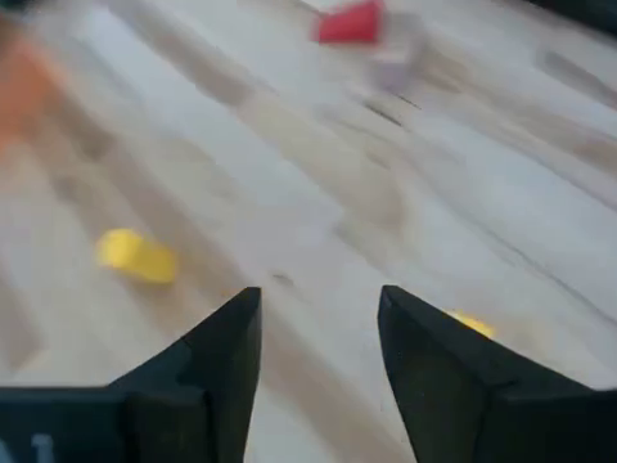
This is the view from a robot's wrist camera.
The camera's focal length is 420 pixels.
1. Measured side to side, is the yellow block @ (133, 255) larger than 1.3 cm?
Yes
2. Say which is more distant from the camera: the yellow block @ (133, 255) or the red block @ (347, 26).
red block
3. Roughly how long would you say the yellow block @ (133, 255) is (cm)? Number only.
6.5
